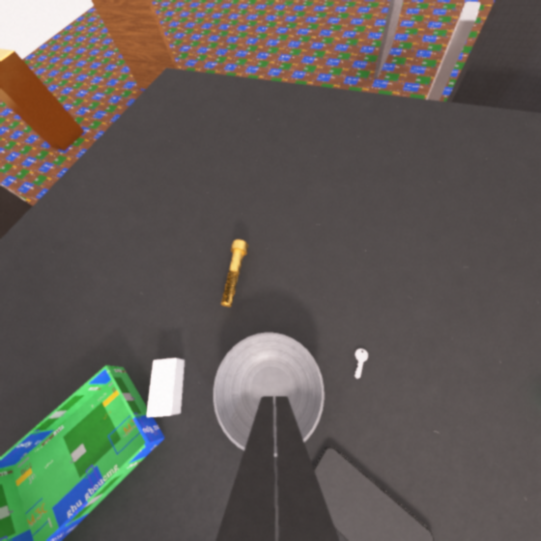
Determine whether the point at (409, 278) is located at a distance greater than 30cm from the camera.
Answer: yes
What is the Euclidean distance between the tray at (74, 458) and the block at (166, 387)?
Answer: about 17.7cm
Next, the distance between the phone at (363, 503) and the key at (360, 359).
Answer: about 17.1cm
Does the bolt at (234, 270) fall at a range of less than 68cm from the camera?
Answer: yes
